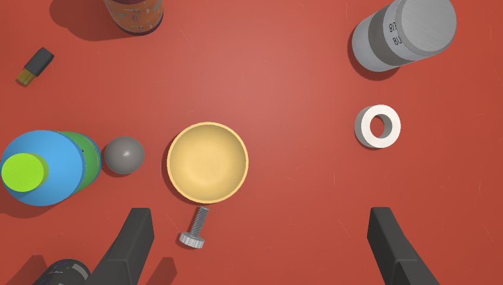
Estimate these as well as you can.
I need to know whether the roll of tape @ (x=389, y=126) is less than 26cm from the hand's fingertips. Yes or no?
no
For alignment with the bolt, what lateral step should the arm take?
7.3cm left
left or right of the gripper, the ball?
left
